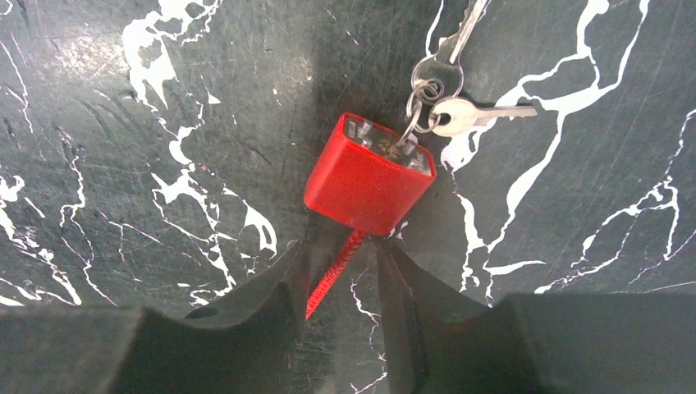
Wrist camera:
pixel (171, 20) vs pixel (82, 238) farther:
pixel (82, 238)
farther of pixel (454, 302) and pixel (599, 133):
pixel (599, 133)
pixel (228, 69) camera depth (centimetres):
11.3
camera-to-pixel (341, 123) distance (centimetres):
10.8
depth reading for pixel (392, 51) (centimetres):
10.4
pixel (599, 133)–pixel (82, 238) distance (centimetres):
22.1
